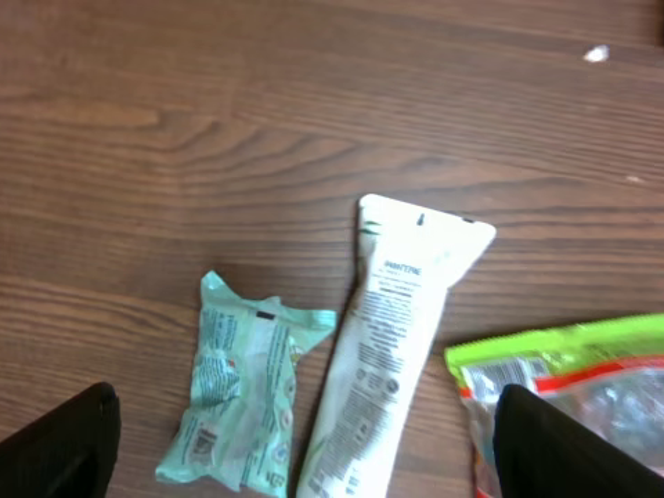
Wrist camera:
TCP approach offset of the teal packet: 4.3 in
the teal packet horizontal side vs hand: left
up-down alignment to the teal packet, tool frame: down by 5.5 in
